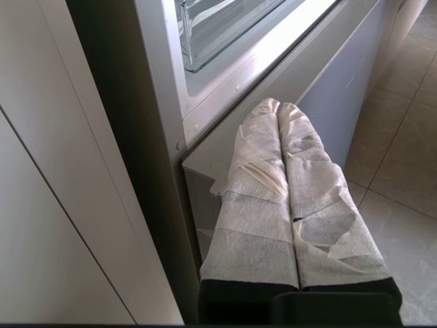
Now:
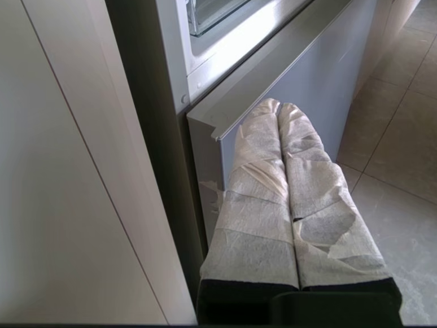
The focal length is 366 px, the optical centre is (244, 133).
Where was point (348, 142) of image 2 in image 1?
[352, 157]
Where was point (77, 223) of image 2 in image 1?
[55, 296]
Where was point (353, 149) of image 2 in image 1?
[358, 164]
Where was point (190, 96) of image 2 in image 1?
[186, 141]
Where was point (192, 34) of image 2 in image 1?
[188, 70]
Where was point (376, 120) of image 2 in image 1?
[380, 133]
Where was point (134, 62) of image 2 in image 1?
[120, 109]
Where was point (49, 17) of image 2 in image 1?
[8, 76]
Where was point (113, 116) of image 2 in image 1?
[96, 173]
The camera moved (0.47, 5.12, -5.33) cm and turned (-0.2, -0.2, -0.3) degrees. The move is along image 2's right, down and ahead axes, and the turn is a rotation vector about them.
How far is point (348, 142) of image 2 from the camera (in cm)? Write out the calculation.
Same point in image 1: (352, 157)
Lens distortion: small
With the camera's turn undone = (352, 157) rotated by (0.2, 0.2, 0.3) degrees = (353, 156)
Disparity in y = 156 − 142 = 14 px
Pixels from centre = 156 − 133 = 23 px
Depth = (focal length × move down − pixels from centre × move ahead) / disparity = (366 × 5.12 − 23 × (-5.33)) / 14 = (1873.92 − (-122.59)) / 14 = 1996.51 / 14 = 142.6 cm
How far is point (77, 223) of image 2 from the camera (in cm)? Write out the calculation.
Same point in image 1: (55, 296)
Lens distortion: small
With the camera's turn undone = (55, 296) rotated by (0.2, 0.2, 0.3) degrees = (56, 293)
Disparity in y = 293 − 223 = 70 px
Pixels from centre = 293 − 133 = 160 px
Depth = (focal length × move down − pixels from centre × move ahead) / disparity = (366 × 5.12 − 160 × (-5.33)) / 70 = (1873.92 − (-852.8)) / 70 = 2726.72 / 70 = 39.0 cm
